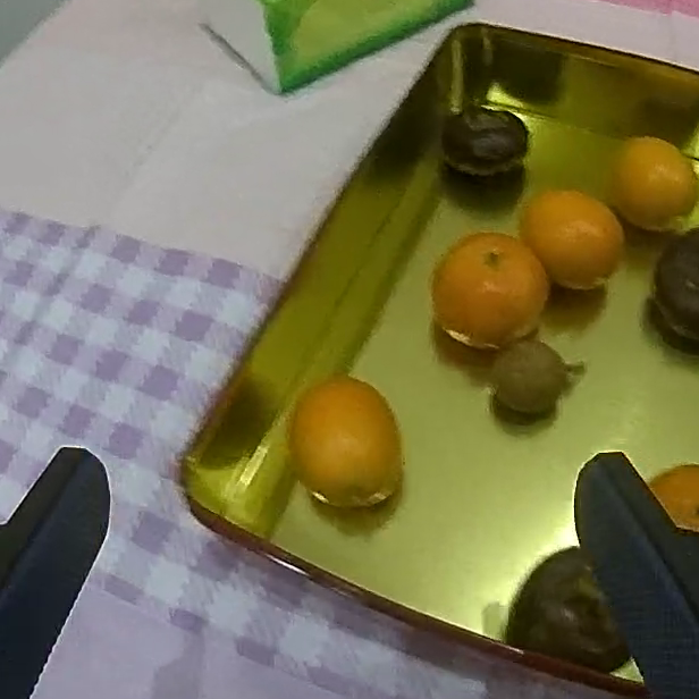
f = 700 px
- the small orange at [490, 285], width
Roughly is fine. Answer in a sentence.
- The small orange at [490, 285] measures 39 mm across.
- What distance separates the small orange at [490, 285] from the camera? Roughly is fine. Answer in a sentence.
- The distance from the camera to the small orange at [490, 285] comes out to 231 mm.
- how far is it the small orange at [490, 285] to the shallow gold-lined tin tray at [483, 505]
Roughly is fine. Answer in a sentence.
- As the crow flies, the small orange at [490, 285] to the shallow gold-lined tin tray at [483, 505] is 73 mm.
